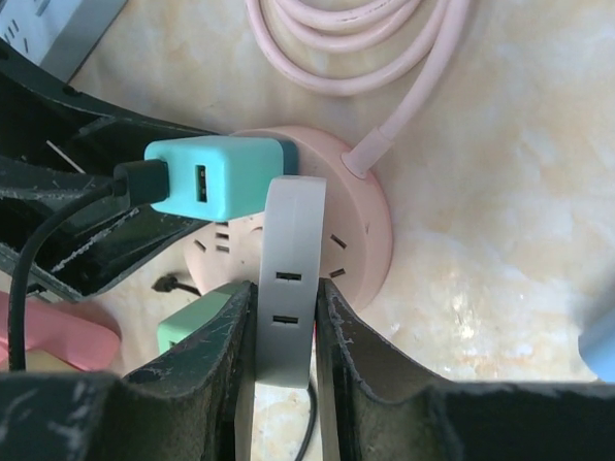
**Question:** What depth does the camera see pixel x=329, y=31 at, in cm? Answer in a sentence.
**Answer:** I'd estimate 19.5 cm.

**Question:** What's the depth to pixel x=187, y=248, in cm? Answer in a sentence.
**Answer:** It's roughly 22.5 cm from the lens.

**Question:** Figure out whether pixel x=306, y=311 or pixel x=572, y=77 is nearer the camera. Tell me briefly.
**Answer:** Looks like pixel x=306, y=311.

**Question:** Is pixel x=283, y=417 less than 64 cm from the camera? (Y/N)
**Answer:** Y

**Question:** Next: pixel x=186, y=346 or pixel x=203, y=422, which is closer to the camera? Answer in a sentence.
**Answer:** Pixel x=203, y=422 is closer to the camera.

